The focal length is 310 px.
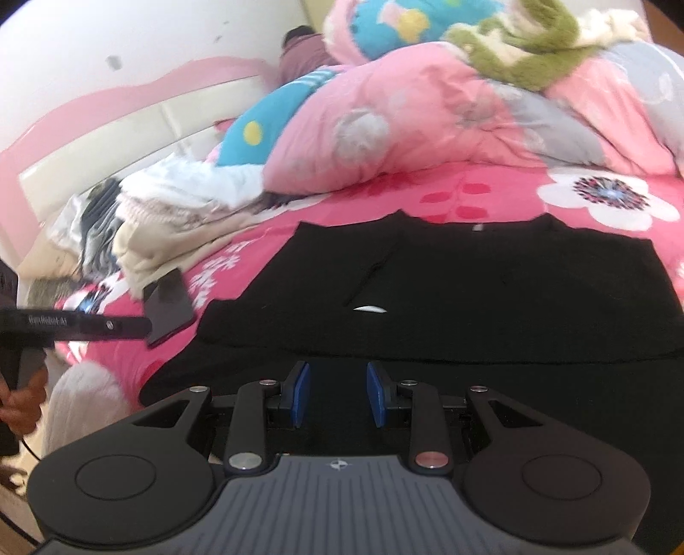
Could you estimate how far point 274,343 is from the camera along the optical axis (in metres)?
0.270

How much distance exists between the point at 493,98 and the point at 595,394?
47.5 cm

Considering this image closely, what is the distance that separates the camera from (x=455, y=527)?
38 millimetres

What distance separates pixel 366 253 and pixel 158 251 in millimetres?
334

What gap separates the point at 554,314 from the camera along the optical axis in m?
0.202

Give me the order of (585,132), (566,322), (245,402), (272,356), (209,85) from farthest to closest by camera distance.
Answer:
1. (209,85)
2. (585,132)
3. (272,356)
4. (566,322)
5. (245,402)

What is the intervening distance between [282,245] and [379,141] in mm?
224

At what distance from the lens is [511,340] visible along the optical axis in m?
0.199

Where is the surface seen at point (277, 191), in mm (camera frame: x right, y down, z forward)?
(-122, -198, 595)

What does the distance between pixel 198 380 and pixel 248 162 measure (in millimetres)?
559

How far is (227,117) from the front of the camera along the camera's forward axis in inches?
47.17

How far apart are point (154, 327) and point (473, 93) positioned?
1.912 ft

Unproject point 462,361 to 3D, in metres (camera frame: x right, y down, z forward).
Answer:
(0.082, 0.046, 0.200)

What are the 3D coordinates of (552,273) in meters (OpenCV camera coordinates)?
(0.189, -0.017, 0.240)

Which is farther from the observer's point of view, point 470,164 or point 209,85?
point 209,85

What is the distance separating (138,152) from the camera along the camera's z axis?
89.5 cm

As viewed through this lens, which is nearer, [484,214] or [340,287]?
[340,287]

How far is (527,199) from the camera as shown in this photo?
1.257ft

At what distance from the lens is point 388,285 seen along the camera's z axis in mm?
298

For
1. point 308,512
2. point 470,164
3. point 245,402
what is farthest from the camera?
point 470,164

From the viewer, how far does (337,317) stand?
0.908 feet

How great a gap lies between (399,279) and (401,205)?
0.202 m

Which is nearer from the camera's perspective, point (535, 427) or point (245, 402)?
point (535, 427)
